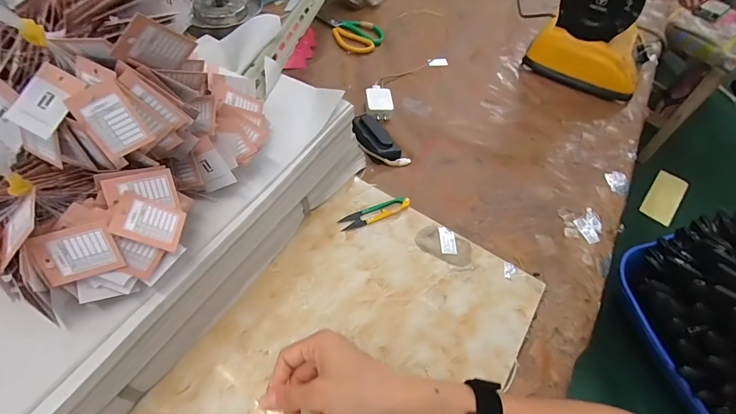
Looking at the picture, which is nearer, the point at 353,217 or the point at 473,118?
the point at 353,217

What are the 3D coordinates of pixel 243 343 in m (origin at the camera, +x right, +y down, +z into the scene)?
(-0.139, 0.153, 0.405)

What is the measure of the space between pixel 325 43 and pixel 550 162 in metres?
0.506

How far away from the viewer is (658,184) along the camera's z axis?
1539 millimetres

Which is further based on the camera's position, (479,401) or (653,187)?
(653,187)

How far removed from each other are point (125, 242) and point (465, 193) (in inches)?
17.04

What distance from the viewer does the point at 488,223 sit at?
520 mm

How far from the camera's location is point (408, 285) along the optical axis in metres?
0.450

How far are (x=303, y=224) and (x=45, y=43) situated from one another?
30.8 cm

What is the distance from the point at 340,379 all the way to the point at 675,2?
5.941 ft

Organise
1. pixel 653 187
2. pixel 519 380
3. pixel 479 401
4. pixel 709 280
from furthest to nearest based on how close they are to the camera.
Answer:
pixel 653 187
pixel 709 280
pixel 519 380
pixel 479 401

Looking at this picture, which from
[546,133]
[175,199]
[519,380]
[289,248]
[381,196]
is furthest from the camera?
[546,133]

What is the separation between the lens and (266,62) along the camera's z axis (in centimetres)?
46.3

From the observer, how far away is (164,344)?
14.14 inches

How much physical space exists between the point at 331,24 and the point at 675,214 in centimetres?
146.0

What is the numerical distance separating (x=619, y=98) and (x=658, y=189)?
1.115 metres

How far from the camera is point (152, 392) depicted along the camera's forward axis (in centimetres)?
37.1

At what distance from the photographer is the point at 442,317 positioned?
0.428 metres

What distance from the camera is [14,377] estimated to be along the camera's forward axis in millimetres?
352

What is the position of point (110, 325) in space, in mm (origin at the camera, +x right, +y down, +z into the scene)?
(-218, 101, 306)

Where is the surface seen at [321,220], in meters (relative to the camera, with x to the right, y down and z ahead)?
(-0.064, 0.018, 0.495)

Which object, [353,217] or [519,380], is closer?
[519,380]

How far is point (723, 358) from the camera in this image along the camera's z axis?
84.3cm
